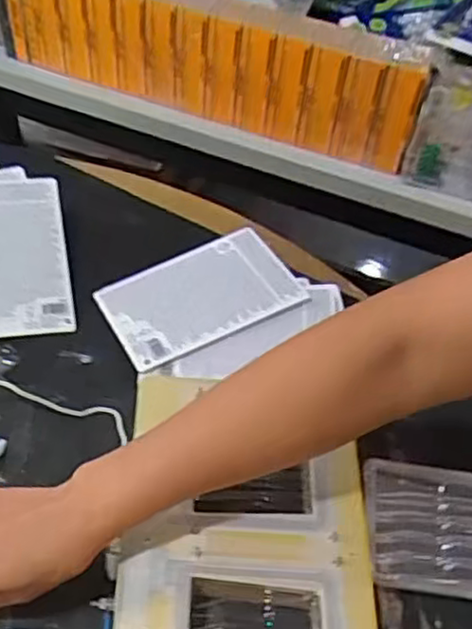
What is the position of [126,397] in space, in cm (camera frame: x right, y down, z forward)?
(-9.4, 7.2, 57.8)

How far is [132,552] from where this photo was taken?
448 mm

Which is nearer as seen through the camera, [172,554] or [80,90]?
[172,554]

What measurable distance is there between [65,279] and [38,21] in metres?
0.39

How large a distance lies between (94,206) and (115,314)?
14.2 centimetres

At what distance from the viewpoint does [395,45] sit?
76.3 cm

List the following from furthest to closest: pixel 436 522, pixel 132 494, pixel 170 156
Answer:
1. pixel 170 156
2. pixel 436 522
3. pixel 132 494

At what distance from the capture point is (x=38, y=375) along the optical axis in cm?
58.6

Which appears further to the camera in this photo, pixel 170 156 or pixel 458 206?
pixel 170 156

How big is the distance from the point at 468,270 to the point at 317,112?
0.45m

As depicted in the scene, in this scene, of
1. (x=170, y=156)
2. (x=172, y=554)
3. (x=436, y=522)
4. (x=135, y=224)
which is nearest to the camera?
(x=172, y=554)

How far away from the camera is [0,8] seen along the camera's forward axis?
2.947ft

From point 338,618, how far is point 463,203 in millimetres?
494

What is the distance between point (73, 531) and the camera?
1.312ft

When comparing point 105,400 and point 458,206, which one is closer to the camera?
point 105,400

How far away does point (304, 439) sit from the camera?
0.41 meters

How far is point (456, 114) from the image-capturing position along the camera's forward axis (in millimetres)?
736

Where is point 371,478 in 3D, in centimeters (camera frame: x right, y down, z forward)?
(10.3, 12.8, 53.3)

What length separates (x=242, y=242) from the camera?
0.69m

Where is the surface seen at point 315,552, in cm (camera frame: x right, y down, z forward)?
(5.5, 16.4, 46.1)

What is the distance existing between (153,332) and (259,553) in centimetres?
23.6

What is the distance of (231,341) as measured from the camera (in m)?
0.61

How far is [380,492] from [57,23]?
66.6cm
